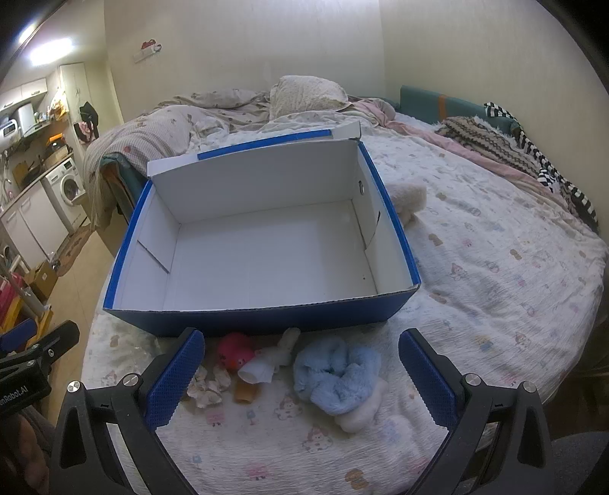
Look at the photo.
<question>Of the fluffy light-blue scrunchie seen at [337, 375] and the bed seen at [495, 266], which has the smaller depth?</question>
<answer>The fluffy light-blue scrunchie.</answer>
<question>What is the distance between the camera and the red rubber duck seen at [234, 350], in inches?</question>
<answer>9.5 in.</answer>
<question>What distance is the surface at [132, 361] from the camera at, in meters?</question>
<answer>0.257 m.</answer>
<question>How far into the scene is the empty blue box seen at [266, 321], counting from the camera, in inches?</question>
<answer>8.9 in.</answer>
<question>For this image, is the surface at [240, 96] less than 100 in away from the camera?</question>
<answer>Yes.</answer>
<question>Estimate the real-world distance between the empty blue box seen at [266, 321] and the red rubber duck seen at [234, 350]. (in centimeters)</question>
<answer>5.7 cm.</answer>
